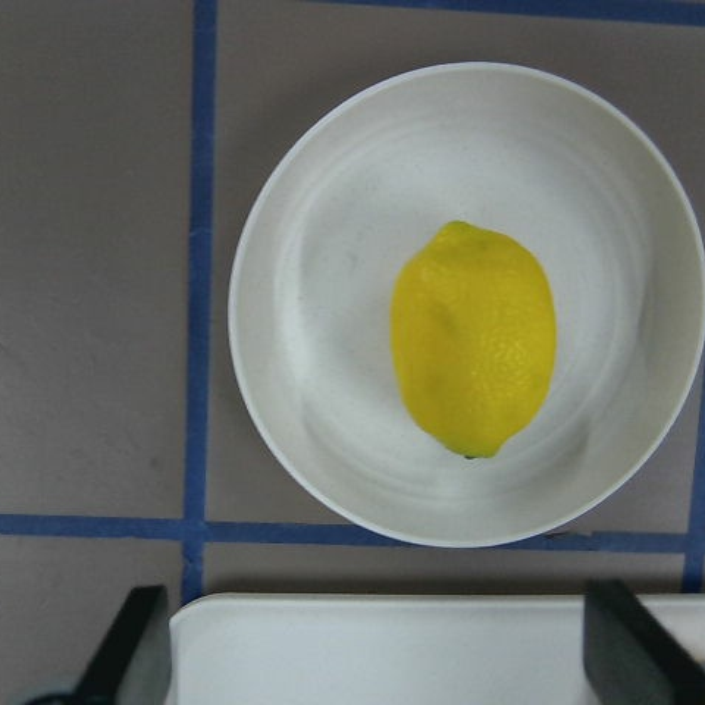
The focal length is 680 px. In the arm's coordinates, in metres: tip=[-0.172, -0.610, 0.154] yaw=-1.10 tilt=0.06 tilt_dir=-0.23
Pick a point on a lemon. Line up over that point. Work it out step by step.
Lemon: pixel (473, 322)
Spot straight below the gripper: (338, 464)
Error right in the picture ≈ 0.045 m
Error up in the picture ≈ 0.062 m
Picture right, in the arm's axes = (cos(yaw), sin(yaw)) = (cos(-1.10), sin(-1.10)) = (0.454, -0.891)
Picture up, in the arm's axes = (-sin(yaw), cos(yaw)) = (0.891, 0.454)
Move = error right × picture right + error up × picture up = 0.045 × (0.454, -0.891) + 0.062 × (0.891, 0.454) = (0.076, -0.012) m
Goal = tip + move = (-0.172, -0.610) + (0.076, -0.012) = (-0.096, -0.622) m
Length of the move = √(0.076² + (-0.012)²) = 0.077 m
Lined up before the move (within 0.02 m)? 0.077 ≥ 0.02, so no
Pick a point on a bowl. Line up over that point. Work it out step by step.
Bowl: pixel (503, 147)
Spot straight below the gripper: (338, 464)
Error right in the picture ≈ 0.072 m
Error up in the picture ≈ 0.135 m
Picture right, in the arm's axes = (cos(yaw), sin(yaw)) = (cos(-1.10), sin(-1.10)) = (0.454, -0.891)
Picture up, in the arm's axes = (-sin(yaw), cos(yaw)) = (0.891, 0.454)
Move = error right × picture right + error up × picture up = 0.072 × (0.454, -0.891) + 0.135 × (0.891, 0.454) = (0.153, -0.003) m
Goal = tip + move = (-0.172, -0.610) + (0.153, -0.003) = (-0.019, -0.613) m
Length of the move = √(0.153² + (-0.003)²) = 0.153 m
Lined up before the move (within 0.02 m)? 0.153 ≥ 0.02, so no
